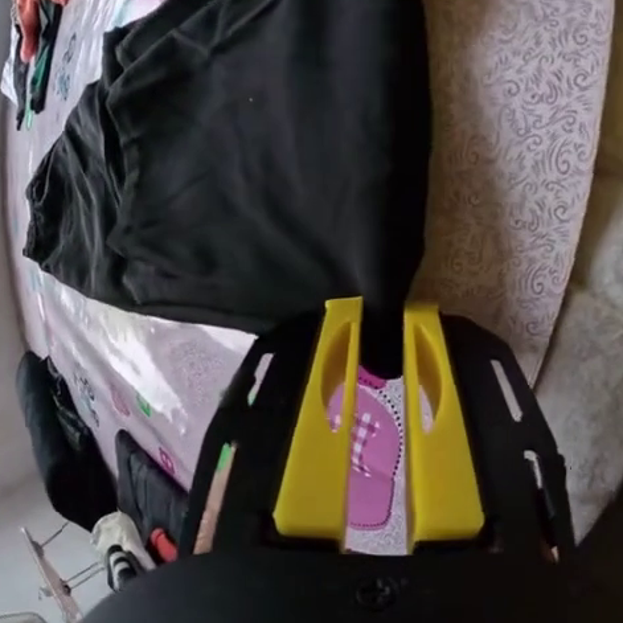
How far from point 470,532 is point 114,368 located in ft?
2.179

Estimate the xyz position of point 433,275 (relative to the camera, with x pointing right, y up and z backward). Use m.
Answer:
(0.061, 0.018, -0.180)

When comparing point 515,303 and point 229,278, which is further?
point 229,278

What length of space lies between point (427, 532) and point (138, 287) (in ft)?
1.250

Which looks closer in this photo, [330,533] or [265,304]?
[330,533]

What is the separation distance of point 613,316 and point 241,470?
158mm

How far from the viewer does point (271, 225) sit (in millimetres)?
238

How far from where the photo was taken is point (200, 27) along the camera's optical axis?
229mm

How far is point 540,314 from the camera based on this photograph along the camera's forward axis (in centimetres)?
15.0

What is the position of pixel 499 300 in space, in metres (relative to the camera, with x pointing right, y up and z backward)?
(0.089, 0.005, -0.162)

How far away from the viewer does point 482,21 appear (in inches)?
5.12

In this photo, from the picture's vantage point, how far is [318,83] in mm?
185

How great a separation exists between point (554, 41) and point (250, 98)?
0.632 ft

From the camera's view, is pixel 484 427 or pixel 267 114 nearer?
pixel 484 427

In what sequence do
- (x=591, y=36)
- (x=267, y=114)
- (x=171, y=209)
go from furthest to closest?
(x=171, y=209), (x=267, y=114), (x=591, y=36)

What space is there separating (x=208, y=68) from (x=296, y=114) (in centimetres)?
12.2

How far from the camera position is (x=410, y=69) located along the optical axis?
0.148m

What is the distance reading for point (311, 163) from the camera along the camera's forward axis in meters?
0.200

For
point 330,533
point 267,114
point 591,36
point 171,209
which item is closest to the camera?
point 330,533

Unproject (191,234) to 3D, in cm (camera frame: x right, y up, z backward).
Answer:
(-10.0, 6.2, -29.6)

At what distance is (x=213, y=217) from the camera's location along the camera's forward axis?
277mm

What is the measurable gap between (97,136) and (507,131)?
0.478 metres

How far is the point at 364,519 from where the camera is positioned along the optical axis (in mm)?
265
